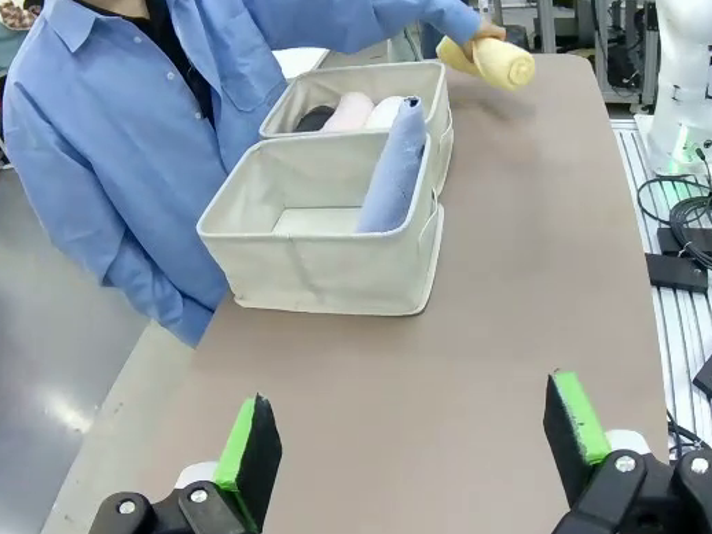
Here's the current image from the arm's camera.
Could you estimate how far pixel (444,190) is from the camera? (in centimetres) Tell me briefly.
Relative to the camera, pixel (444,190) sits at a depth of 78.4cm.

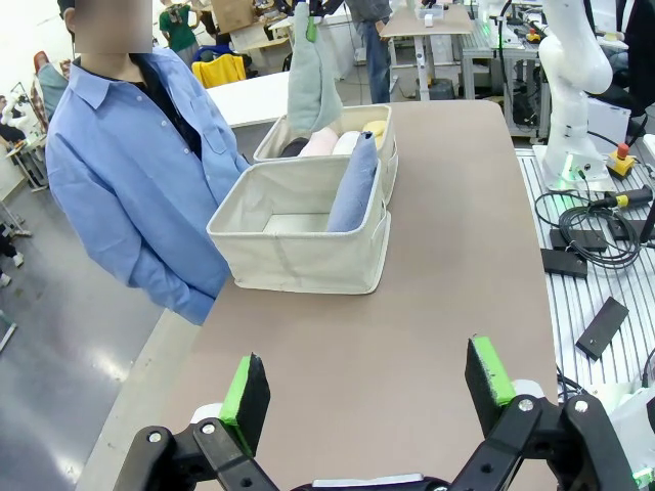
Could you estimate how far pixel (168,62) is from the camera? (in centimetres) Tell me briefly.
Relative to the camera, pixel (168,62) sits at a depth of 67.2cm.

